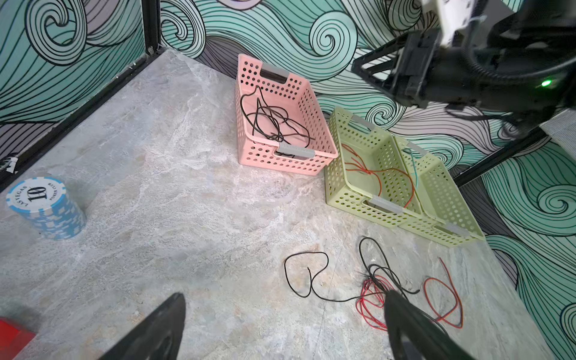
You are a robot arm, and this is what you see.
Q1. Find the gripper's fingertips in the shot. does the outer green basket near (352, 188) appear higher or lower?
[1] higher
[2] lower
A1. 1

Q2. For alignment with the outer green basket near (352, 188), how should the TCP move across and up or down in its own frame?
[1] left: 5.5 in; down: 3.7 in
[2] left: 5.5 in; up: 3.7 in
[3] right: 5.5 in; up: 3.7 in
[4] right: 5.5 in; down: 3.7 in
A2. 4

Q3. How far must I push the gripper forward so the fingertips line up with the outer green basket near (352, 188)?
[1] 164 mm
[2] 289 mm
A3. 2

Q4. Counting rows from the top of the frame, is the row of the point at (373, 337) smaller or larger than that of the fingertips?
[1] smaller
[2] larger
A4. 2

